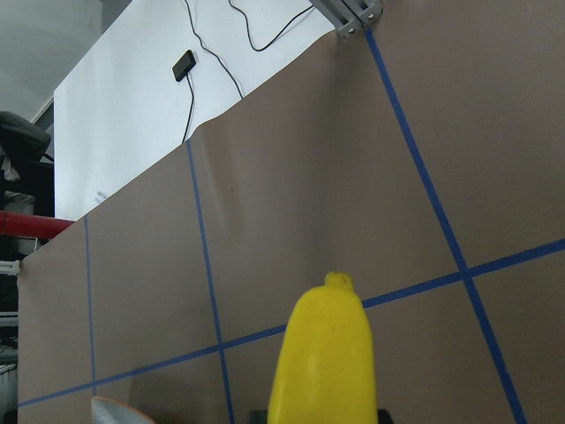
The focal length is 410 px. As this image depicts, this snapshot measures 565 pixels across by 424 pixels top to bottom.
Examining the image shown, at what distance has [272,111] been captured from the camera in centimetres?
67.6

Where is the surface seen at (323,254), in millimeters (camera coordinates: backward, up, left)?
(-572, -62, -57)

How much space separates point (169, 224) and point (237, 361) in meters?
0.30

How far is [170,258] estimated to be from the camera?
78.2 cm

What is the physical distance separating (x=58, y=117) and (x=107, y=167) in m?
0.46

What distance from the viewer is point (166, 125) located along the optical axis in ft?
3.44

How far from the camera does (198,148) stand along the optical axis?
781 millimetres

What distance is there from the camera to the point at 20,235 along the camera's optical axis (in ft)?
3.72

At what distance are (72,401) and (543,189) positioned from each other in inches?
39.72

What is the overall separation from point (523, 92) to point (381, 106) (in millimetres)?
168

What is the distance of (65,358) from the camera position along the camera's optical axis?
97.0 cm

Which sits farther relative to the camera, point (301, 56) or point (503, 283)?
point (301, 56)

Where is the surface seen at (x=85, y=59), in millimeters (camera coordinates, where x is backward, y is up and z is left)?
(-1420, 527, 690)

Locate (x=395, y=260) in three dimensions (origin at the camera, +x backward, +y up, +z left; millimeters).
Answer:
(-506, -62, -141)

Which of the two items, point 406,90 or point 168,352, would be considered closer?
point 406,90

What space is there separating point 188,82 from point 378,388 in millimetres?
830

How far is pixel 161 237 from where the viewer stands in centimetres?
81.2

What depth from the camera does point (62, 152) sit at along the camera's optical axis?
4.654 ft

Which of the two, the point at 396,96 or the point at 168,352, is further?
the point at 168,352

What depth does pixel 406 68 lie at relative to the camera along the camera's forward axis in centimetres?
53.8

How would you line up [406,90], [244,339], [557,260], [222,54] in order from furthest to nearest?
[222,54]
[244,339]
[406,90]
[557,260]

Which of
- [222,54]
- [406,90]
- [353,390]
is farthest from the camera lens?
[222,54]

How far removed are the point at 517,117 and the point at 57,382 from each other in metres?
1.09
